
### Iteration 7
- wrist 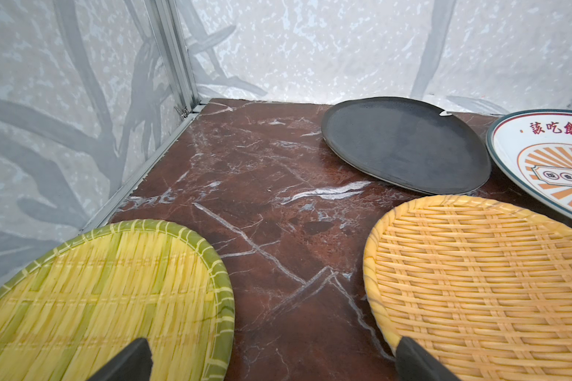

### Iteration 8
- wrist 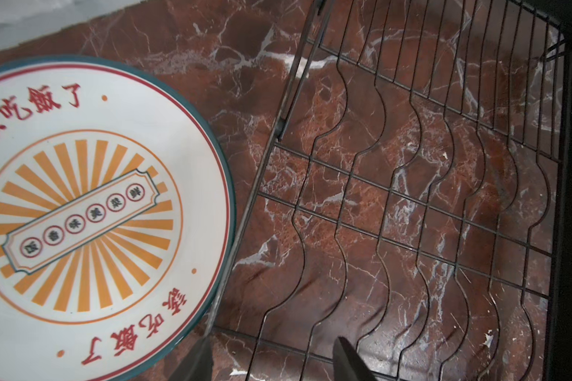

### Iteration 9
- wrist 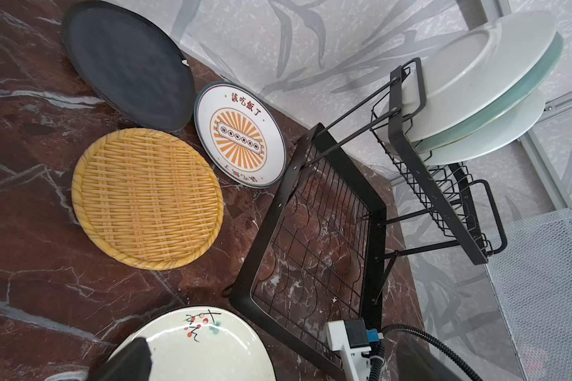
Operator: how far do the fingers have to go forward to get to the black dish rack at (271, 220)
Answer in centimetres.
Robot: Approximately 27.2 centimeters
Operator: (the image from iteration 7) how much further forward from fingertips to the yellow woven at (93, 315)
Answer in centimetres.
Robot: Approximately 6.3 centimeters
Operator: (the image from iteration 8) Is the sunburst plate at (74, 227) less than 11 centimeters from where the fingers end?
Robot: No
